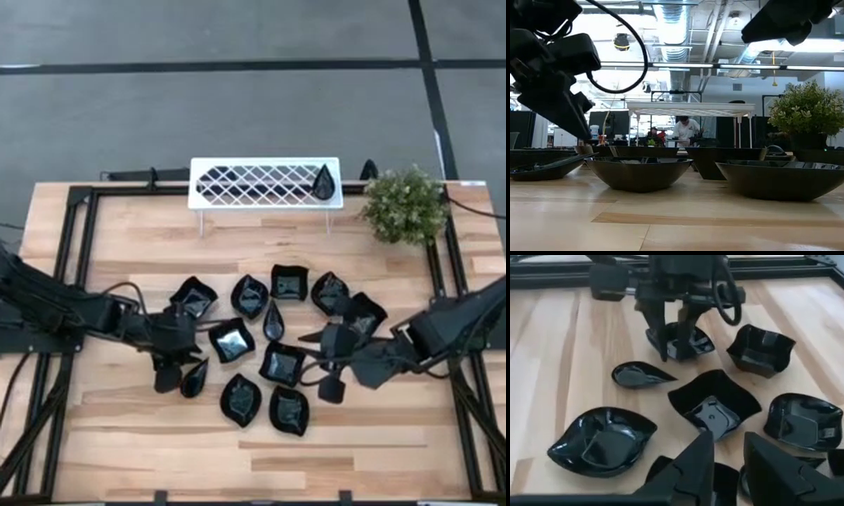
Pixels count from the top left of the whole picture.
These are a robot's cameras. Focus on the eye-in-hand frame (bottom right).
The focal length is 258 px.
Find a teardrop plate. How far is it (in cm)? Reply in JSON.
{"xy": [645, 373], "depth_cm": 36.6}
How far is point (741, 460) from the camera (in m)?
0.294
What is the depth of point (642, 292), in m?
0.305
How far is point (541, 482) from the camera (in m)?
0.264
